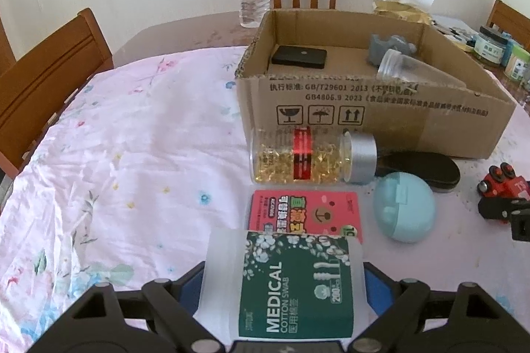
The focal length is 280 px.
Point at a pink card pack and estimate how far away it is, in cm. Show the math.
Pixel: (304, 213)
Endpoints: (250, 208), (359, 215)
Apparent size = sqrt((359 - 250)^2 + (215 - 208)^2) = 109 px
Physical size ≈ 7.7 cm
Depth = focal length * physical size / apparent size = 280 * 7.7 / 109 = 19.8 cm
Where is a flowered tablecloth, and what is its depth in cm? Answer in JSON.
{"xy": [124, 175], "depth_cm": 22.5}
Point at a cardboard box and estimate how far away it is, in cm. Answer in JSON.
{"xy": [400, 116], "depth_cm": 19.9}
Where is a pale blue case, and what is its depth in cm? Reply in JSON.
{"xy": [403, 208], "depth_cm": 17.8}
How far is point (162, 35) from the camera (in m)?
0.49
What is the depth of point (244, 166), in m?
0.23
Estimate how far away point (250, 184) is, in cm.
21.8
